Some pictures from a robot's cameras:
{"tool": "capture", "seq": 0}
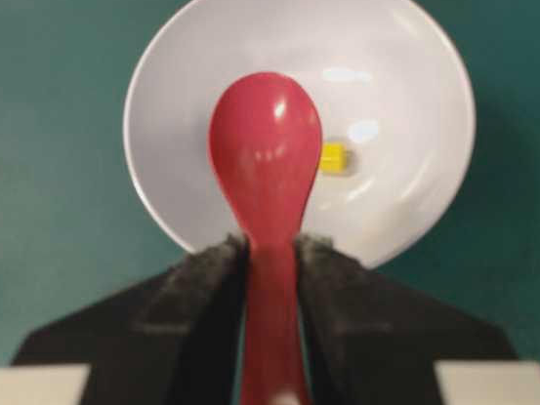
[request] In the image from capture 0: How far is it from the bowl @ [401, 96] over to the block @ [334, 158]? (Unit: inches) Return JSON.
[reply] {"answer_in": 1.9}
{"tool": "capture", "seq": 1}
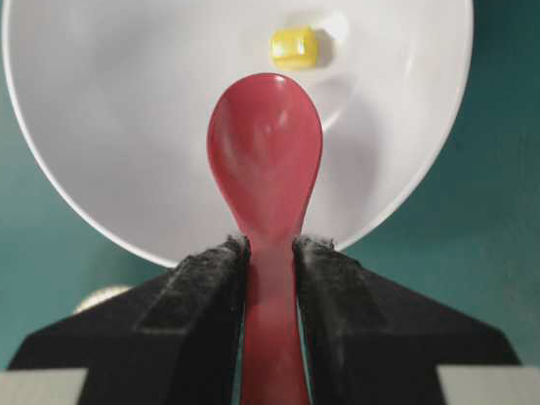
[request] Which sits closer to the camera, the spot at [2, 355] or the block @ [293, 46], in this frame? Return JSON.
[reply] {"answer": "block @ [293, 46]"}
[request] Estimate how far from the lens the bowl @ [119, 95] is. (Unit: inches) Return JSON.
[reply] {"answer_in": 9.5}
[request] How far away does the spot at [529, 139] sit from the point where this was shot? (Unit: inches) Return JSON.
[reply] {"answer_in": 9.3}
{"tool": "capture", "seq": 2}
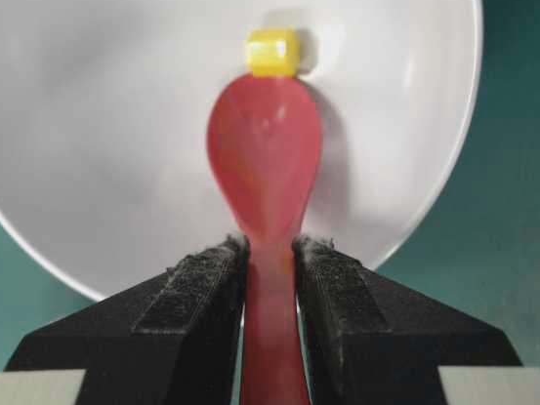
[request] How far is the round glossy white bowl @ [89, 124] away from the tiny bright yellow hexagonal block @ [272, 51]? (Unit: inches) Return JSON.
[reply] {"answer_in": 2.7}
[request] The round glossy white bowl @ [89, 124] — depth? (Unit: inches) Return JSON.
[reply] {"answer_in": 8.6}
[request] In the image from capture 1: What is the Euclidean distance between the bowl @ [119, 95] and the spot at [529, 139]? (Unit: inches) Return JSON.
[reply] {"answer_in": 6.1}
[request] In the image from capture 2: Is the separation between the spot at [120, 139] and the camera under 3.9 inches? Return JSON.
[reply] {"answer": false}
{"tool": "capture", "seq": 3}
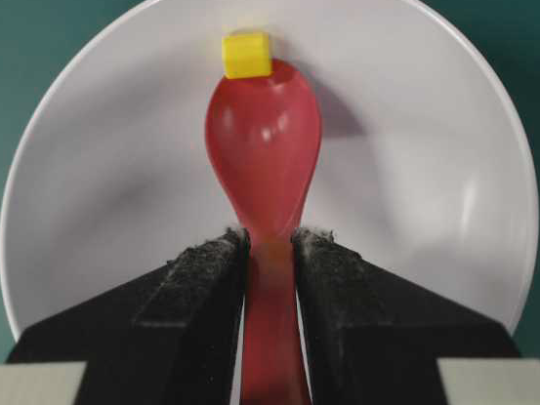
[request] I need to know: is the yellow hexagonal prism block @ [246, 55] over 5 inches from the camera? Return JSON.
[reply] {"answer": true}
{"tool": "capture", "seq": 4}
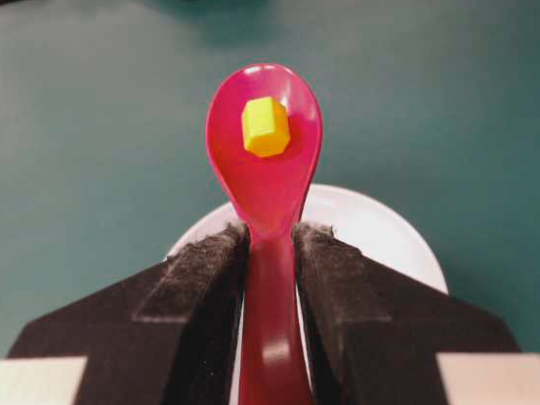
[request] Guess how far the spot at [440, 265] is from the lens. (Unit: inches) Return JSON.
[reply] {"answer_in": 14.9}
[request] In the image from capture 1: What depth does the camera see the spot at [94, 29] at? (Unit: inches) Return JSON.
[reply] {"answer_in": 9.1}
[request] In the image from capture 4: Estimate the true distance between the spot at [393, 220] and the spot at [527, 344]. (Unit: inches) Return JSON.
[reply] {"answer_in": 4.0}
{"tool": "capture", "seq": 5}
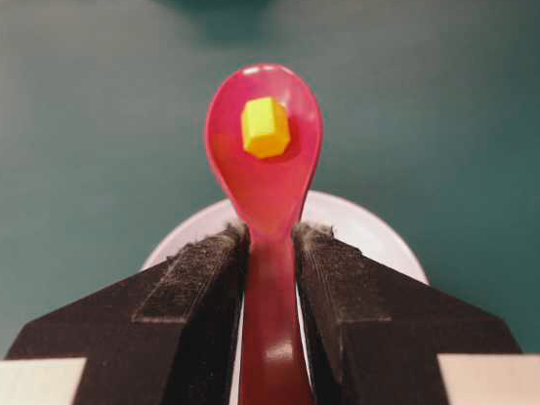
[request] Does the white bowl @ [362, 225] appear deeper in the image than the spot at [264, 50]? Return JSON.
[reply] {"answer": false}
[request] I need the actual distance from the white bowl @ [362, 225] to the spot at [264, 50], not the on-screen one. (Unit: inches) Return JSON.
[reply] {"answer_in": 8.9}
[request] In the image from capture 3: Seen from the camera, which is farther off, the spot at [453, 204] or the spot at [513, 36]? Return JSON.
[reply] {"answer": "spot at [513, 36]"}
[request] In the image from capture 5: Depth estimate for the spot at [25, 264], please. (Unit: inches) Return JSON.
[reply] {"answer_in": 16.2}
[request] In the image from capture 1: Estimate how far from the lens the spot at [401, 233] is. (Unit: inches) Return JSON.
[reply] {"answer_in": 10.0}
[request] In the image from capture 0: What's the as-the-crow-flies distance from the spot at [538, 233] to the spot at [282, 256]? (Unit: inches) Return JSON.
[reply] {"answer_in": 7.8}
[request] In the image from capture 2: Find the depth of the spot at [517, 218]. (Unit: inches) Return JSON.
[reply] {"answer_in": 8.8}
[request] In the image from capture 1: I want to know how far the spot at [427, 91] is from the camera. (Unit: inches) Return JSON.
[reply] {"answer_in": 7.8}
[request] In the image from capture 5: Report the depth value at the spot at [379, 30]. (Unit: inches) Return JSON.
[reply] {"answer_in": 20.4}
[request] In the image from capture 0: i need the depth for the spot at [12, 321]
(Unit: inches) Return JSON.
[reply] {"answer_in": 12.5}
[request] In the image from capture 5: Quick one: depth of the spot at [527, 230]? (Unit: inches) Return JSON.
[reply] {"answer_in": 15.5}
